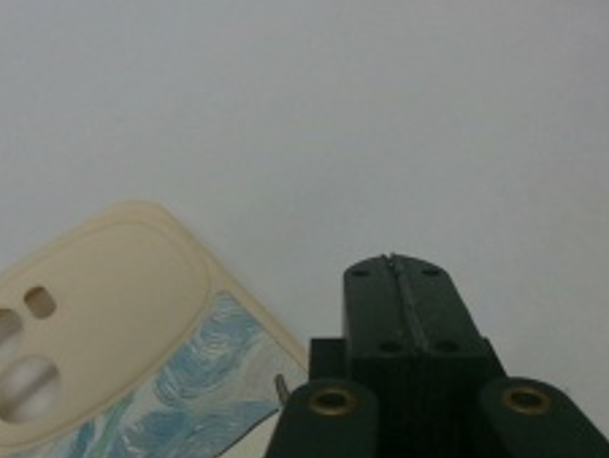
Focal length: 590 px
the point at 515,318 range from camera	6.7 inches.
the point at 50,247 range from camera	7.9 inches.
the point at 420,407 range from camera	3.1 inches.
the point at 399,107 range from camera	9.0 inches.
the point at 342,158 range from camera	8.5 inches.
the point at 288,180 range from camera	8.3 inches.
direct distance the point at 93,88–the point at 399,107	4.9 inches.
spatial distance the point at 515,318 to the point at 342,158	3.3 inches.
